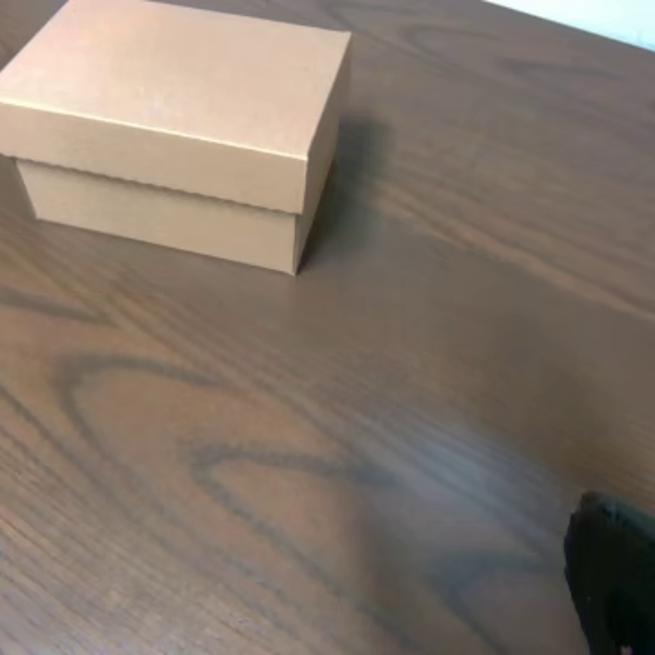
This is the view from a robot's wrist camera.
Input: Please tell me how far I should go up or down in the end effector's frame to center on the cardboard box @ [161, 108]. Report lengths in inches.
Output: 1.8 in up.
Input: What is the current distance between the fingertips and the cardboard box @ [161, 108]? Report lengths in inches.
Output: 11.4 in.
